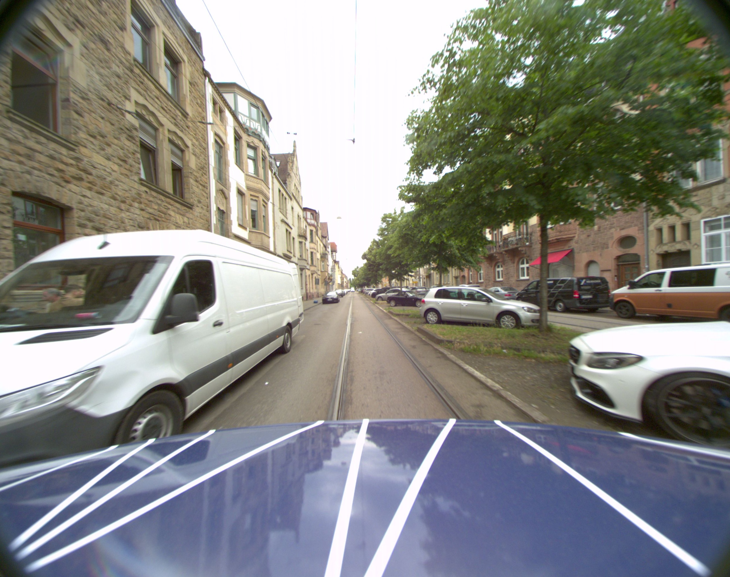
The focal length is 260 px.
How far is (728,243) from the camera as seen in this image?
1061cm

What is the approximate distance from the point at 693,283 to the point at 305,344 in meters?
12.7

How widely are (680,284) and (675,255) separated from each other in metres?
5.67

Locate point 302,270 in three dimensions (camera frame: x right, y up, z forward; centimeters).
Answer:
(-830, 269, 3310)

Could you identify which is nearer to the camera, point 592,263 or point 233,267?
point 233,267

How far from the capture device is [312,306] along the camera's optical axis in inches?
1008

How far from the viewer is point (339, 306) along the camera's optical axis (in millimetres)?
25036

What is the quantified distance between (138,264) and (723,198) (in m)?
19.1

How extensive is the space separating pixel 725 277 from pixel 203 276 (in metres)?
13.5

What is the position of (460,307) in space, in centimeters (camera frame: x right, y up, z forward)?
(329, -57, 895)

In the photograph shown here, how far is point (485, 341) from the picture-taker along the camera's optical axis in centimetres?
720

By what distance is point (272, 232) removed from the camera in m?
21.3

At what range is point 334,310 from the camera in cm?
2002

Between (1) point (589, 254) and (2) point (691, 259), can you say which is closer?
(2) point (691, 259)

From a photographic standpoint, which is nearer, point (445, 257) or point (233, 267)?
point (233, 267)

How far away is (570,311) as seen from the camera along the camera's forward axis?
47.2 feet

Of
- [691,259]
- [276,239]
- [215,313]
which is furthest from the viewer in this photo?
[276,239]

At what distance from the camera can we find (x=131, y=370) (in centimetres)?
218

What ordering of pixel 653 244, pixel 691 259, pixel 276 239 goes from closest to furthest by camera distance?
pixel 691 259 → pixel 653 244 → pixel 276 239

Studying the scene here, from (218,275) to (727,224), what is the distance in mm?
18476

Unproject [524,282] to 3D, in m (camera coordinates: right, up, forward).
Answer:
(14.26, 0.82, 23.07)

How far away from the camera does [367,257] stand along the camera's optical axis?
1552 inches

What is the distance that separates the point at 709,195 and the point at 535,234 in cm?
1054
